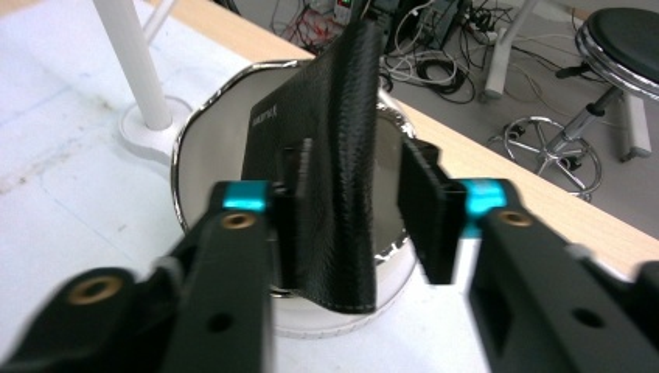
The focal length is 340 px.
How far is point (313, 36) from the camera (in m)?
1.507
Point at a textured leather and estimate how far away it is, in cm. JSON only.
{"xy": [319, 109], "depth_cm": 11.8}
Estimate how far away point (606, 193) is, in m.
1.203
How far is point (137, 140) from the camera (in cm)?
25.8
